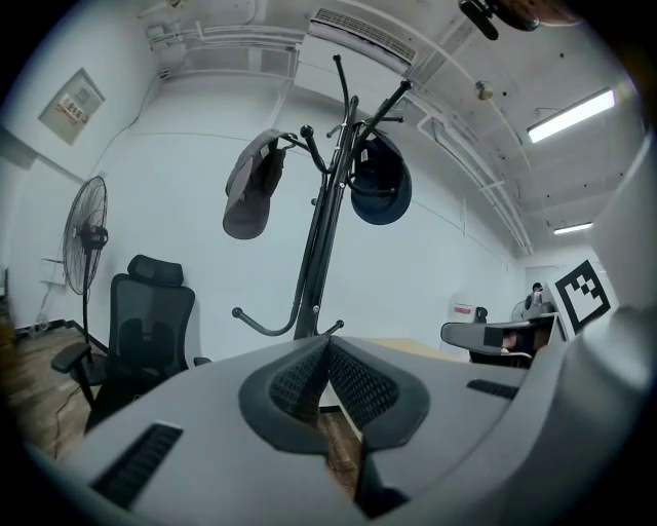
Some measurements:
Range to the surface at (x=261, y=254)? ~1.04 m
Is there a rack in this image? yes
Checking: how far is the surface at (x=390, y=237) from my camera right now? ~1.37 m
